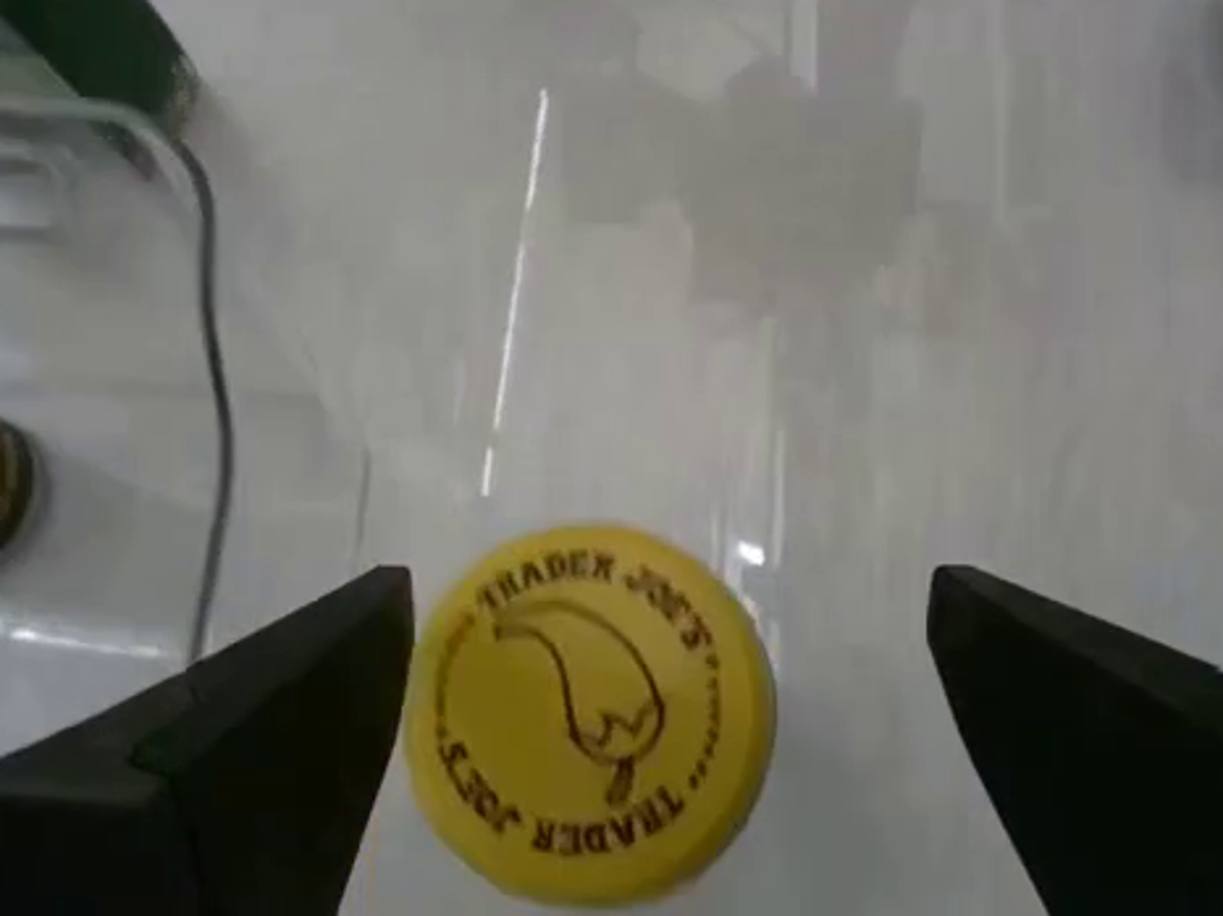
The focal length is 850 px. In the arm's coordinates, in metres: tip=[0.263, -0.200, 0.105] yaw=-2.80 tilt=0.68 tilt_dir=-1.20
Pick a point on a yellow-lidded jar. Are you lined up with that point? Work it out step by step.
Yellow-lidded jar: at (597, 715)
Where the gripper would land if lowered straight down: (676, 603)
Offset right in the image ≈ -0.010 m
Offset up in the image ≈ -0.013 m
Image right, in the arm's axes = (cos(yaw), sin(yaw)) = (cos(-2.80), sin(-2.80)) = (-0.942, -0.335)
Image up, in the arm's axes = (-sin(yaw), cos(yaw)) = (0.335, -0.942)
Move = offset right × image right + offset up × image up = -0.010 × (-0.942, -0.335) + (-0.013) × (0.335, -0.942) = (0.005, 0.016) m
Target = tip + move = (0.263, -0.200) + (0.005, 0.016) = (0.268, -0.184) m
Length of the move = √(0.005² + 0.016²) = 0.017 m
Lined up (within 0.02 m)? 0.017 < 0.02, so yes
